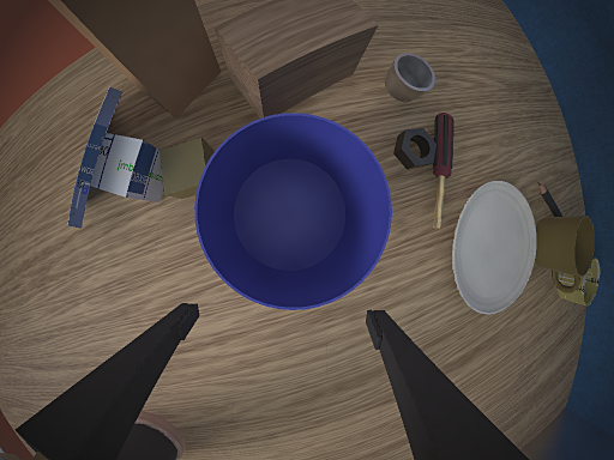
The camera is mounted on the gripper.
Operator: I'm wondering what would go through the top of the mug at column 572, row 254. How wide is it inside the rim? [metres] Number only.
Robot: 0.08
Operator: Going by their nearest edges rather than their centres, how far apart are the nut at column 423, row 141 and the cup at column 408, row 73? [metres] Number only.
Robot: 0.04
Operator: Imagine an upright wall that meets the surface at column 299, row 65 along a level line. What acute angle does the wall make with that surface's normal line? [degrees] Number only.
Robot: 89
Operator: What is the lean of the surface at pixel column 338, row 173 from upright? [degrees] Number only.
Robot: 5
